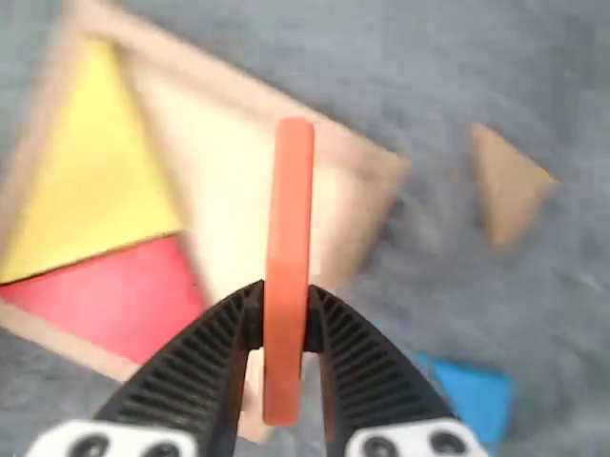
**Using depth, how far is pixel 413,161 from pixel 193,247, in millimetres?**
90 millimeters

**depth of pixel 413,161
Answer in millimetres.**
163 millimeters

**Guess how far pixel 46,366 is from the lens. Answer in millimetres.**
171 millimeters

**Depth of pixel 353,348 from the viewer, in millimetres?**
98 millimeters

